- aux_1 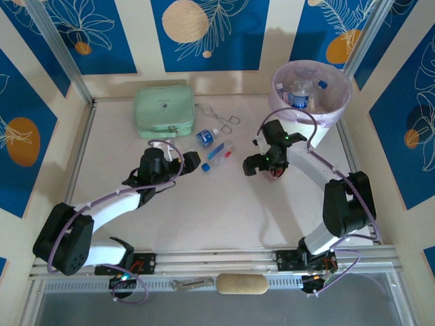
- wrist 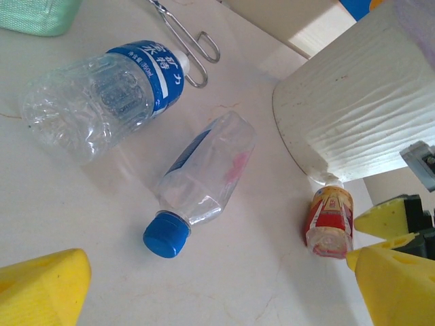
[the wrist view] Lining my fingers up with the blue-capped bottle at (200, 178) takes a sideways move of sixteen millimetres left.
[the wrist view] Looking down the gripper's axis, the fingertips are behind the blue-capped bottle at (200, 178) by one hundred twenty-three millimetres.
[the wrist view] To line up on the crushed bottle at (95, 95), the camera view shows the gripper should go up.
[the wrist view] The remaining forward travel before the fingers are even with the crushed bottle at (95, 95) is ninety-nine millimetres.
